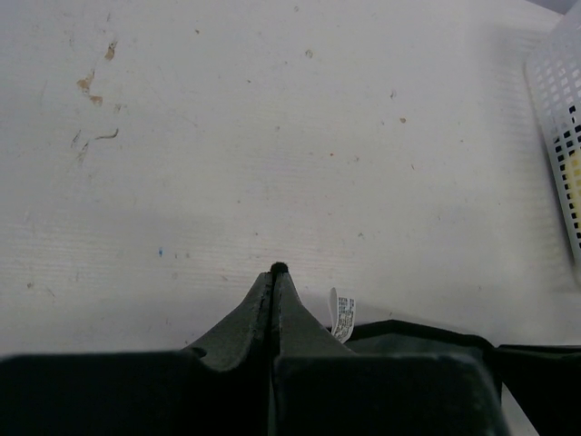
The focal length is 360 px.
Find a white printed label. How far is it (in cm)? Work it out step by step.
Pixel: (341, 304)
Edges: (330, 315), (354, 315)
Size in the image = 354 - 330 = 24 px
Physical size: about 1.3 cm
Depth = focal length * physical size / size in the image = 360 * 1.3 / 24 = 19.5 cm
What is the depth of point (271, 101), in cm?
29.7
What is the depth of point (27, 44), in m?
0.242
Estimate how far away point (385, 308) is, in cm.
29.3
